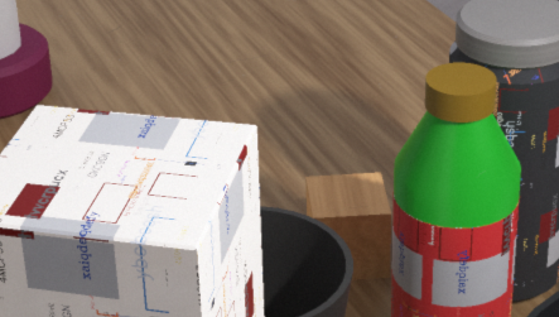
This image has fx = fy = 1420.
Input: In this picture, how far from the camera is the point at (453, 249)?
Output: roughly 0.629 m
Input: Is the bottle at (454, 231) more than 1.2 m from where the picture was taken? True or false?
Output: false
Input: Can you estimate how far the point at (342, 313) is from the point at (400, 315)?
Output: roughly 0.081 m
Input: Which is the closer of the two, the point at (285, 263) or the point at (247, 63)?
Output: the point at (285, 263)
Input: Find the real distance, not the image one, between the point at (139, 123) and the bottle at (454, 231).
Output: roughly 0.219 m
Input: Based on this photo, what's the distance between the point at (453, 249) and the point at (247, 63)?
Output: roughly 0.347 m
